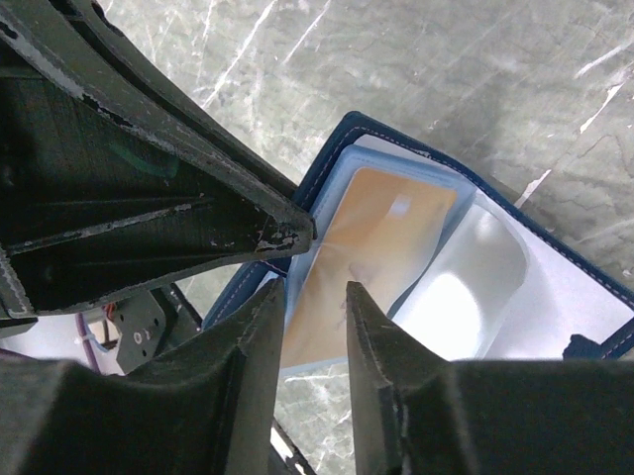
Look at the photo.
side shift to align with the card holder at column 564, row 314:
right: 9 cm
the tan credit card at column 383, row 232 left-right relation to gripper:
right
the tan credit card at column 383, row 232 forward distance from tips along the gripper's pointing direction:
2 cm
